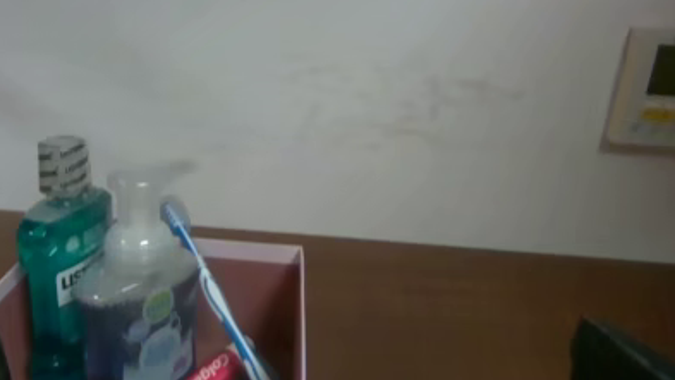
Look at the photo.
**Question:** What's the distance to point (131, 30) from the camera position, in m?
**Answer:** 0.567 metres.

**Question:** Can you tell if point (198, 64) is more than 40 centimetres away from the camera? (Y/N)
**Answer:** Y.

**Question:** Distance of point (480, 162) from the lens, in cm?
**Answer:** 64.1 centimetres.

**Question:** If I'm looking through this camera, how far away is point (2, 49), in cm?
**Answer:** 56.6 centimetres.

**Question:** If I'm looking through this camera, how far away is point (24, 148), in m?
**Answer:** 0.607 metres.

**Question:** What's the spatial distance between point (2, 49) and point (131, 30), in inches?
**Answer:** 5.8 inches.

